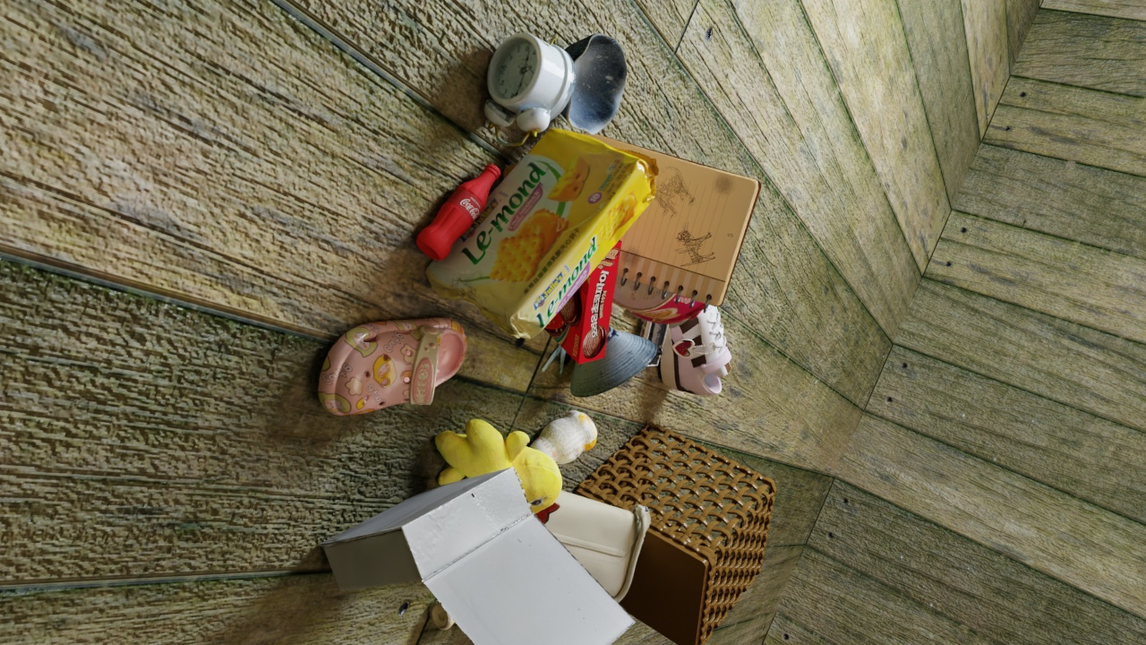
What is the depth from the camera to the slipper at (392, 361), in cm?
85.0
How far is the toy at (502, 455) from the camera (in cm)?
103.7
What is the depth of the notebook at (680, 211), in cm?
99.2
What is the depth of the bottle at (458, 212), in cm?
85.9
